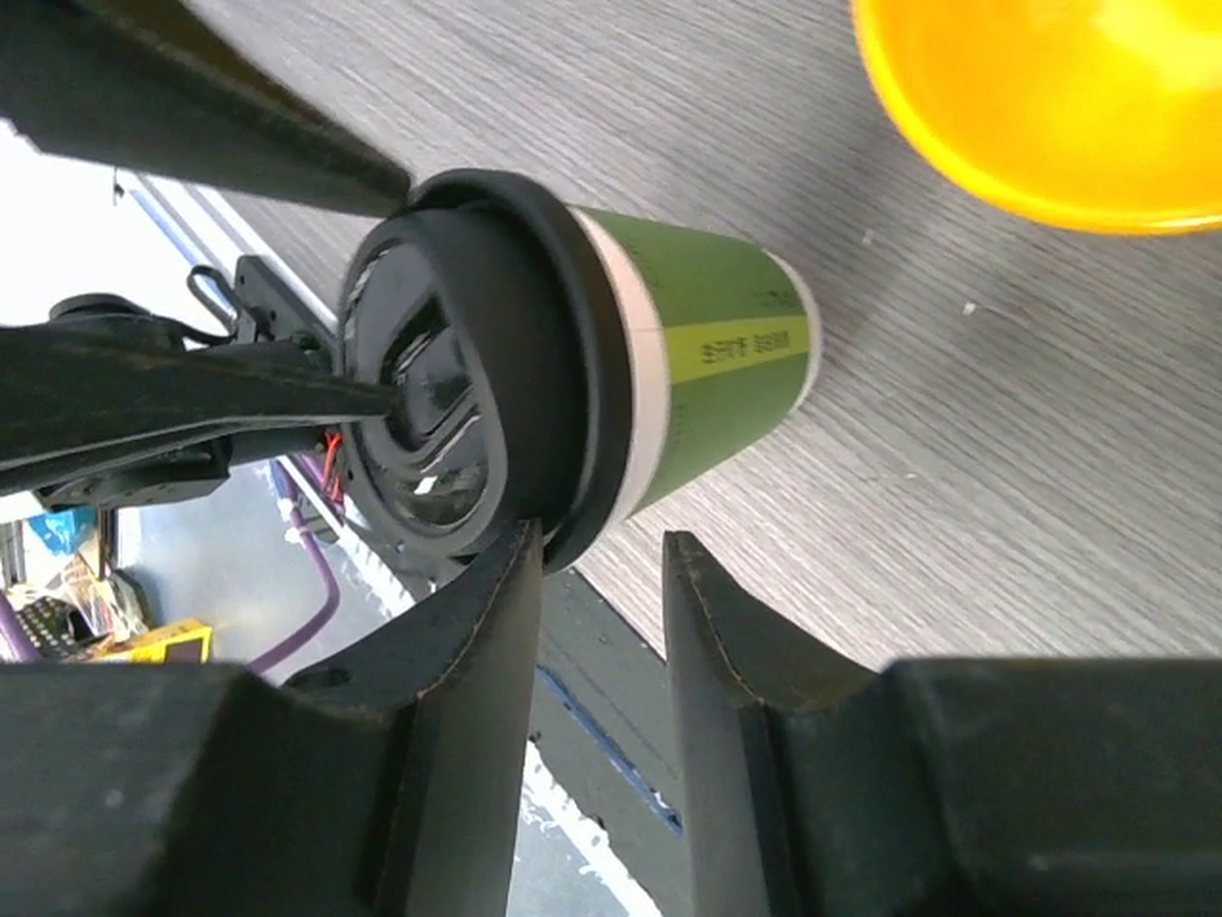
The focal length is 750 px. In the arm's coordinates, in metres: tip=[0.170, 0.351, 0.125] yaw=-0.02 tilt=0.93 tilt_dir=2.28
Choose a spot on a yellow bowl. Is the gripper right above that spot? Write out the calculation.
Yellow bowl: at (1072, 113)
Going straight down, the gripper lands at: (599, 547)
Gap right in the image ≈ 0.056 m
Gap up in the image ≈ 0.086 m
Image right, in the arm's axes = (cos(yaw), sin(yaw)) = (cos(-0.02), sin(-0.02)) = (1.000, -0.020)
Image up, in the arm's axes = (-sin(yaw), cos(yaw)) = (0.020, 1.000)
Move = gap right * image right + gap up * image up = 0.056 * (1.000, -0.020) + 0.086 * (0.020, 1.000) = (0.058, 0.085) m
Target = tip + move = (0.170, 0.351) + (0.058, 0.085) = (0.228, 0.436) m
Length of the move = sqrt(0.058^2 + 0.085^2) = 0.103 m
Lined up (within 0.02 m)? 0.103 >= 0.02, so no
